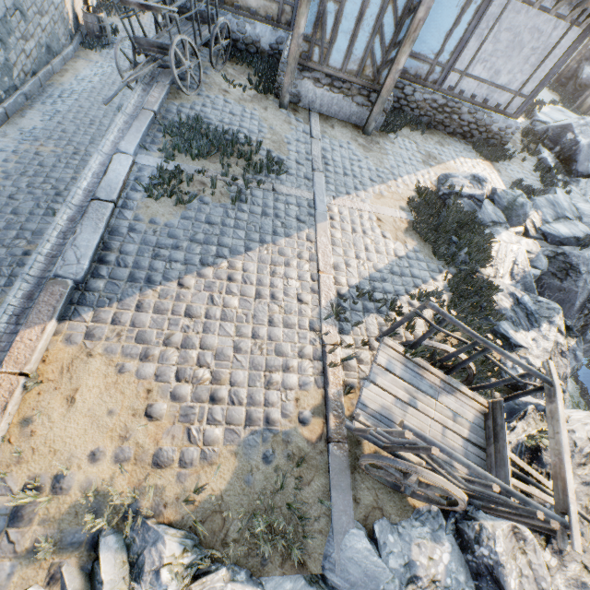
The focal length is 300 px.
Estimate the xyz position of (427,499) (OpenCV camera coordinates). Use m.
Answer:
(1.67, 2.58, 3.73)

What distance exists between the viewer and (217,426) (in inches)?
151

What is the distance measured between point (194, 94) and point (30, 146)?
4419 millimetres

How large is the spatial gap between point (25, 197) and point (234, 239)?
15.8 ft

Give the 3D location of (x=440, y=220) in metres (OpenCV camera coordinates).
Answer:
(3.51, -1.80, 7.14)

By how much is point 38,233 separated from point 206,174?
3456 mm

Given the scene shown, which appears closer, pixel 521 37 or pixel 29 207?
pixel 29 207

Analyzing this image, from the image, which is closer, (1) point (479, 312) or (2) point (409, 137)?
(1) point (479, 312)

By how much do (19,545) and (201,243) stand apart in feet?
14.0

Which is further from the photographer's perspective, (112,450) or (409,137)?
(409,137)

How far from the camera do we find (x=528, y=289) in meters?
6.88

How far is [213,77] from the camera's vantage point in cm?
848

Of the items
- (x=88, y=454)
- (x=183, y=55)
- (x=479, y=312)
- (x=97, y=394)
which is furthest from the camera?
(x=183, y=55)

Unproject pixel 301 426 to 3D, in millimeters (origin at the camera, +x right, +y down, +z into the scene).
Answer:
(96, 1830, 4109)

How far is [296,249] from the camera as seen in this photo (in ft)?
19.1

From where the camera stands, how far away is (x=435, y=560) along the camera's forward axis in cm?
355

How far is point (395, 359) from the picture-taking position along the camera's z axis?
401cm

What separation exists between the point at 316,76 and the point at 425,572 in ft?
34.5

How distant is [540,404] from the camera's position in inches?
191

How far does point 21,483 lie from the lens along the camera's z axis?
122 inches

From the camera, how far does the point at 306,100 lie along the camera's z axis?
344 inches

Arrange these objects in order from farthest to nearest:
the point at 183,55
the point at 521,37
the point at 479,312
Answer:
the point at 521,37, the point at 183,55, the point at 479,312

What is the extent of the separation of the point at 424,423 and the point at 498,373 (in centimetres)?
254
